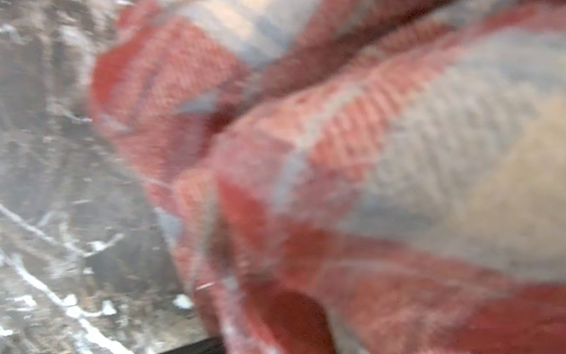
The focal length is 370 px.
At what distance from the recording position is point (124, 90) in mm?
111

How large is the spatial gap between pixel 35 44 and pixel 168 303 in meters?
0.155

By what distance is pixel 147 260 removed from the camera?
188 millimetres

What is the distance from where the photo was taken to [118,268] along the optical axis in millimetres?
199

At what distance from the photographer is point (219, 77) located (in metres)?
0.112

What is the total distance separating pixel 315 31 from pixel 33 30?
0.557 feet

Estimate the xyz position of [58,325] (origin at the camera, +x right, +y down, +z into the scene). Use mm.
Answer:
(-163, 102, 236)

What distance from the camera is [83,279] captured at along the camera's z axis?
8.41 inches

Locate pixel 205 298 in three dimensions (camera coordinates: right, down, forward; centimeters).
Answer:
(-3.8, 5.5, 17.1)

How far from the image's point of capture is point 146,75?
0.362ft

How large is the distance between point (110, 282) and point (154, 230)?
0.055 meters

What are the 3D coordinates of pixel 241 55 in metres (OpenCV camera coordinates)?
(-0.013, -0.033, 0.110)

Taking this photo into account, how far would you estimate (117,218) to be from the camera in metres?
0.190

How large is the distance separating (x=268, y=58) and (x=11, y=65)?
183mm

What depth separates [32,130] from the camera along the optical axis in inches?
7.94

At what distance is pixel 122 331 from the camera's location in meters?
0.209

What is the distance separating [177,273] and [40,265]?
0.126 metres

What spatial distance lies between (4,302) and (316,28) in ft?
1.038
